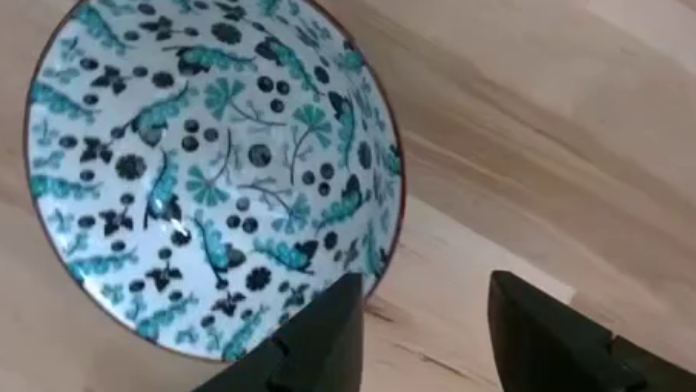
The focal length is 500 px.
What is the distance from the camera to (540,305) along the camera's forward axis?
0.272ft

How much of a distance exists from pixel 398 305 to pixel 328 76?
10.0 centimetres

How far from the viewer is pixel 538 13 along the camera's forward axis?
174 mm

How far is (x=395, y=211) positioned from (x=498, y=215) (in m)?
0.070

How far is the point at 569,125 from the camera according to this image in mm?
180

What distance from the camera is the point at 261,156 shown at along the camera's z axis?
0.192 meters

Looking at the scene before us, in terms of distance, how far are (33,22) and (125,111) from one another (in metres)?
0.083

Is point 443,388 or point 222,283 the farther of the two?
point 443,388

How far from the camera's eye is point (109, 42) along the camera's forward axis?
0.158m

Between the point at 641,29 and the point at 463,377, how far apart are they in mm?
152

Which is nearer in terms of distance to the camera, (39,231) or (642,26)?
(642,26)

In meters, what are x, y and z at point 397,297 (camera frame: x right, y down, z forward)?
(0.021, 0.043, 0.208)

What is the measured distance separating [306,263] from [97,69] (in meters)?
0.092

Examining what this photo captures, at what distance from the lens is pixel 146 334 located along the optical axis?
0.164 metres

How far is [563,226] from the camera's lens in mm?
187

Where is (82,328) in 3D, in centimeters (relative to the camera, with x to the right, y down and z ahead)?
(-12.8, 6.4, 24.7)

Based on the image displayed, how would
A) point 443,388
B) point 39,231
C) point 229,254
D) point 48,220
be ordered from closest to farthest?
point 48,220 → point 229,254 → point 443,388 → point 39,231

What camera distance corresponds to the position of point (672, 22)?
0.165 m

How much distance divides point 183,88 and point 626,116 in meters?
0.160

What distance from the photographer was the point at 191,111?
188 millimetres

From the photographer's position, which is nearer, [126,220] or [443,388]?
[126,220]

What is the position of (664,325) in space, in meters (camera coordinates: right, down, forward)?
(0.125, 0.051, 0.186)

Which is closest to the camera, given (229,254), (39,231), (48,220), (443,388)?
(48,220)
